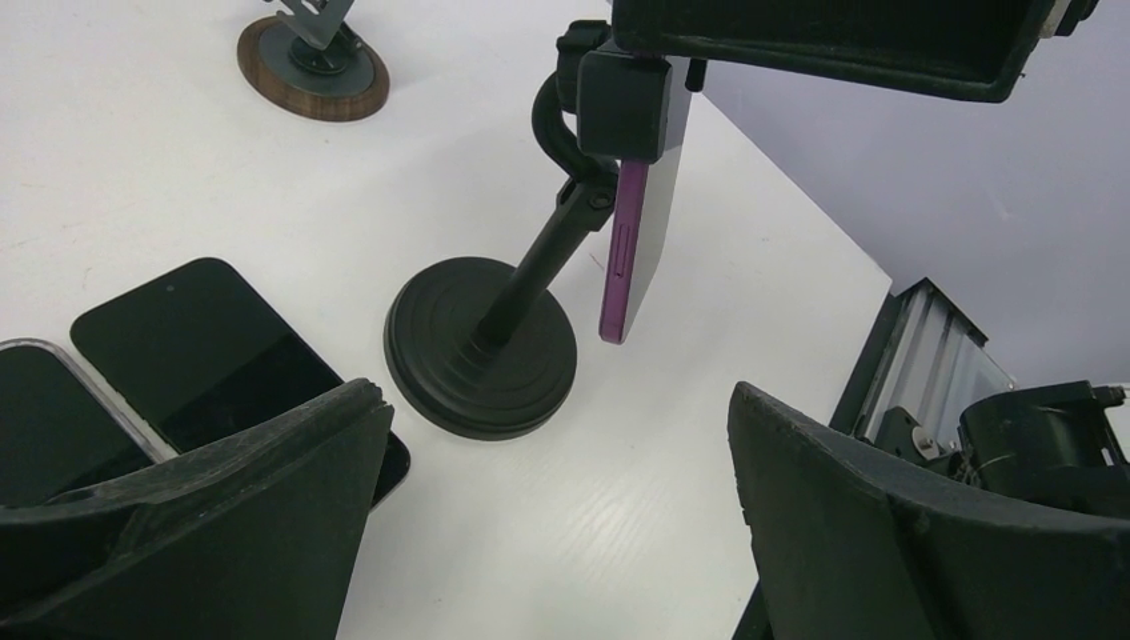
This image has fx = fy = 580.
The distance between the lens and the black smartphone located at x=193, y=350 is 10.3 inches.
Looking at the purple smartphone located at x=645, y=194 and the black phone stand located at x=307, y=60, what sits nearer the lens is the purple smartphone.
